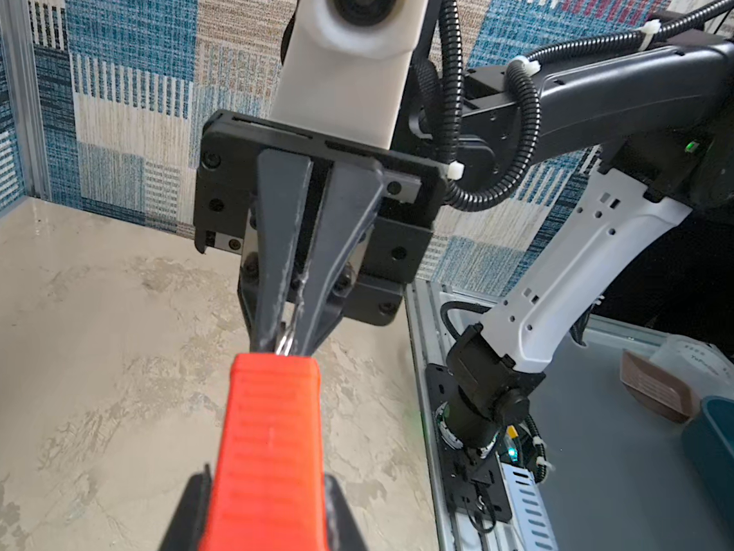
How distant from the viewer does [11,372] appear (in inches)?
17.00

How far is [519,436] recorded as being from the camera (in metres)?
0.629

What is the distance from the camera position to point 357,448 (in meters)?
0.531

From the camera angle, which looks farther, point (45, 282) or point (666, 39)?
point (45, 282)

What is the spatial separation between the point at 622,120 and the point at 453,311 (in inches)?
19.48

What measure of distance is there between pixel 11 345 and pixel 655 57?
0.667 m

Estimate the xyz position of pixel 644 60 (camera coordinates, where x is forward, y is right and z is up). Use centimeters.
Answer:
(32.2, 17.3, 13.2)

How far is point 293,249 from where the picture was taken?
136 millimetres

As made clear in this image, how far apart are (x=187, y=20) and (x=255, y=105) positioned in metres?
0.153

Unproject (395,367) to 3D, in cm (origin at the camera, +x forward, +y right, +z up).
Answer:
(65.6, 3.2, -12.3)

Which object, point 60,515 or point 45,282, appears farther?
point 45,282

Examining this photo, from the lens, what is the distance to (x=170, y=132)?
2.252 ft

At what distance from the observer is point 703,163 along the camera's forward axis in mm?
385

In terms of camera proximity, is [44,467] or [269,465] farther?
[44,467]

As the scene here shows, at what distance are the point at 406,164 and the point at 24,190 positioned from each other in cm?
84.4

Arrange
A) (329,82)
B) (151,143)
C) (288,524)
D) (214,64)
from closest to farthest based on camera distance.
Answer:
(288,524)
(329,82)
(214,64)
(151,143)

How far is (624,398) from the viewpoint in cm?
76.5

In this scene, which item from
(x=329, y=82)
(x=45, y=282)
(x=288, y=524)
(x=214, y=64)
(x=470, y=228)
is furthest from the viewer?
(x=470, y=228)

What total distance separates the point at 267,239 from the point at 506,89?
0.214m

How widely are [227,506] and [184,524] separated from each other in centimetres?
1.1

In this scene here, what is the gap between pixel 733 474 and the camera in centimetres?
63.7

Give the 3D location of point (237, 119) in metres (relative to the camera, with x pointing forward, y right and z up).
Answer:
(0.166, -0.053, 0.059)

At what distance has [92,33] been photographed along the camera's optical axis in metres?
0.592
